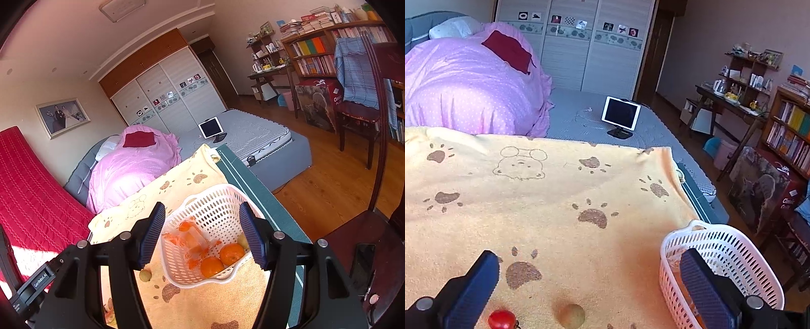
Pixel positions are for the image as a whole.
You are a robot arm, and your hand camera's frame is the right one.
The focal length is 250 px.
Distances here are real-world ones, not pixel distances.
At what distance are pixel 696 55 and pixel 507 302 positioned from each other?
4.570m

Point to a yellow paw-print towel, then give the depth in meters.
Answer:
[527,208], 0.361 meters

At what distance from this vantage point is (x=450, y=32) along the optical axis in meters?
1.387

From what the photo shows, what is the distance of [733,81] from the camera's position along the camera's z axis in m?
2.745

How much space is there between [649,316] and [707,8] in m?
4.777

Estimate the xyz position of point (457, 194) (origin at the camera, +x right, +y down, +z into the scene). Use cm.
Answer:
(-24.2, 4.5, 34.4)

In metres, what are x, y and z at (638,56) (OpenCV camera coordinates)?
(0.501, -1.704, 3.601)

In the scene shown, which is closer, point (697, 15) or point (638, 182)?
point (638, 182)

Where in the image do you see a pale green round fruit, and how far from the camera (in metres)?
(572,316), 0.221 metres

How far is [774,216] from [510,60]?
7.423ft

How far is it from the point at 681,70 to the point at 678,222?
15.057 feet

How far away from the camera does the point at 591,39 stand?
3415 millimetres

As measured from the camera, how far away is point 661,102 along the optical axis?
4.960 metres

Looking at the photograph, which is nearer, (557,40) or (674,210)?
(674,210)

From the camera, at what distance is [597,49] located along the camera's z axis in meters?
3.496

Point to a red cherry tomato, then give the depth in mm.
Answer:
(502, 320), 193 mm

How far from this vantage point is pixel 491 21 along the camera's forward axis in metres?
2.980

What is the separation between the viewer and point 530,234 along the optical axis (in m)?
0.323

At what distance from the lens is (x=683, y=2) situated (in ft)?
14.408

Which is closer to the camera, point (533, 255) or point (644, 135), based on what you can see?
point (533, 255)
